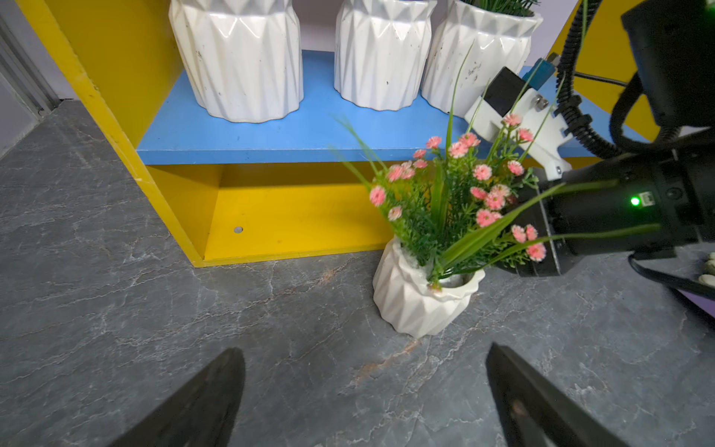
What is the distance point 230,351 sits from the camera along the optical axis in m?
0.088

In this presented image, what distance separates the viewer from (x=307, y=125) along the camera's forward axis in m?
0.216

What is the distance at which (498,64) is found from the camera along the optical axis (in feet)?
0.723

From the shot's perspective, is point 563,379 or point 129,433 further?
point 563,379

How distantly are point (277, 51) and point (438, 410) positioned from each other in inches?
11.90

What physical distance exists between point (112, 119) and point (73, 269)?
20.5 cm

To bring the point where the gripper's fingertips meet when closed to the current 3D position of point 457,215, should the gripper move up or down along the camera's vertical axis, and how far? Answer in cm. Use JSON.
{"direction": "up", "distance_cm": 5.3}

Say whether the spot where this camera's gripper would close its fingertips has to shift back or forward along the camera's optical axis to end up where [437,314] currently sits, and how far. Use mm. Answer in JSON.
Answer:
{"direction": "forward", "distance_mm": 124}

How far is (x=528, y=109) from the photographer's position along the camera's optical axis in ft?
0.598

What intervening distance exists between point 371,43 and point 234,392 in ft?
0.767

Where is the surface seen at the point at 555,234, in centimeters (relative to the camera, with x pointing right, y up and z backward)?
(12.2, -0.8, -15.6)

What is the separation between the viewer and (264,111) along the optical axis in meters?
0.202

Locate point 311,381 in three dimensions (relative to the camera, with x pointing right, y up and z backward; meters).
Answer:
(-0.043, -0.134, -0.222)

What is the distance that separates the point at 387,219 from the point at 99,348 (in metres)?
0.271

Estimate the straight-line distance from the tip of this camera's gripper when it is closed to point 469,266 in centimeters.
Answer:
12.8

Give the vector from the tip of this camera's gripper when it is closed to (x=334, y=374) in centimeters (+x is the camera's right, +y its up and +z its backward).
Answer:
(-2.2, -8.1, -13.2)

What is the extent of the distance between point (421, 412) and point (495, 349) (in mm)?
170

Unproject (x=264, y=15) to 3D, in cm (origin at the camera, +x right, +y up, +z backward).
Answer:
(-6.3, 12.7, -16.5)

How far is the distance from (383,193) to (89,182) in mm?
402

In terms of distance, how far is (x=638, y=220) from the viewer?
12.9cm

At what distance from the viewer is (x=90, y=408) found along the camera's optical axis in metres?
0.193

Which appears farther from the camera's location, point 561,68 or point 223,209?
point 223,209

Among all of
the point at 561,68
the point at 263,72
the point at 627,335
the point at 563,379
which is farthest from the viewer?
the point at 627,335

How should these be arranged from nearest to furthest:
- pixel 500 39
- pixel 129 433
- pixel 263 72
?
pixel 129 433, pixel 263 72, pixel 500 39

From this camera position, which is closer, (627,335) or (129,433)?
(129,433)

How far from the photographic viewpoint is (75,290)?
24.4 centimetres

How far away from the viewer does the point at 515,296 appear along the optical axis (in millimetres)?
302
